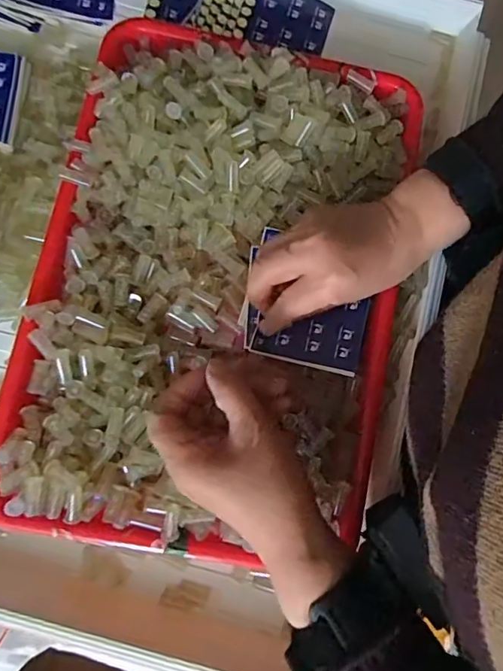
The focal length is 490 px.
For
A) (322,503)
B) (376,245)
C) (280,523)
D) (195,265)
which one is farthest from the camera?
(195,265)

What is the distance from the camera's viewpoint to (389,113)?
379 millimetres

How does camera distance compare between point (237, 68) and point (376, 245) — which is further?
point (237, 68)

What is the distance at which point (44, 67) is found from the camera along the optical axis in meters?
0.436

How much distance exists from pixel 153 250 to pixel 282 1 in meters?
0.266

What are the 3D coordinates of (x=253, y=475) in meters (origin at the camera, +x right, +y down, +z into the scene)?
(0.004, 0.078, 0.288)

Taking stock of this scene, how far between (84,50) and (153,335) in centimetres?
26.1

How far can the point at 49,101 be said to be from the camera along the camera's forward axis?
41.3 cm

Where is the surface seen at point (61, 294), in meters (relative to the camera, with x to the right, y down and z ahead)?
(-0.138, -0.033, 0.386)

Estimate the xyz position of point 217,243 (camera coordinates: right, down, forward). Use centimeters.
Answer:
(-2.5, -7.5, 39.4)

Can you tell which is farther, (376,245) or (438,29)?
(438,29)

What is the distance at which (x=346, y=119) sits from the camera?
1.242 feet

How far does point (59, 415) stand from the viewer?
1.208 ft

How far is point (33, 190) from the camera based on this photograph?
40.1 centimetres

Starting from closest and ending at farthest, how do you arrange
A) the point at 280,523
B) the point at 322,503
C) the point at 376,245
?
the point at 280,523, the point at 376,245, the point at 322,503

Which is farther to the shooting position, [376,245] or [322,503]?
[322,503]

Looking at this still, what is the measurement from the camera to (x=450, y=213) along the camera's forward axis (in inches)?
12.15

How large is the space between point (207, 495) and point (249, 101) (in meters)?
0.285

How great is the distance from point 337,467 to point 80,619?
206 mm

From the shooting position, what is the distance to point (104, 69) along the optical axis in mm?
381

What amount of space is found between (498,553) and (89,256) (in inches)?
12.89

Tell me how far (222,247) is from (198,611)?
0.890ft

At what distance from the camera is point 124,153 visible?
0.376 m
